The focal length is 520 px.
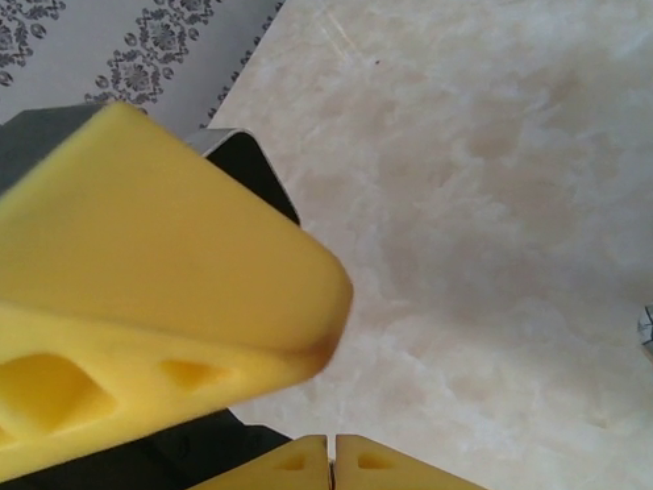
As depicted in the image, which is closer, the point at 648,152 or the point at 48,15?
the point at 648,152

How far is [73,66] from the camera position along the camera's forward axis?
56.2 cm

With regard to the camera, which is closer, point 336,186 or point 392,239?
point 392,239

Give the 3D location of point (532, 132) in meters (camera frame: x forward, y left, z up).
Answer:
(0.357, -0.141, 0.077)

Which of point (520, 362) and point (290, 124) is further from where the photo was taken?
point (290, 124)

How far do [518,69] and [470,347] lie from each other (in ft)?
0.706

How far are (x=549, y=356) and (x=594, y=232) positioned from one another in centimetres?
7.9

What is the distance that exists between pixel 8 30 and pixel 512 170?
497 millimetres

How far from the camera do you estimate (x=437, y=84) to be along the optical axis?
0.429 m

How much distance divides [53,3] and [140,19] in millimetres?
93

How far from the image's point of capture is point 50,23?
539 mm

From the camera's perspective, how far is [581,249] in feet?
0.988

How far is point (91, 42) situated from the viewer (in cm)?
56.9

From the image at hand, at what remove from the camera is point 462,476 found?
27.9 centimetres

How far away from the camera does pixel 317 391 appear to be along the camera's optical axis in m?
0.356

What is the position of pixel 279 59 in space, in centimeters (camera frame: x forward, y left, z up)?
(58.5, 5.2, 20.6)

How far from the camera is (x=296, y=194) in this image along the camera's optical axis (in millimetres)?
463

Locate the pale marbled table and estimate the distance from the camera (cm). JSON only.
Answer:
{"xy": [535, 183], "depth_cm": 33.8}
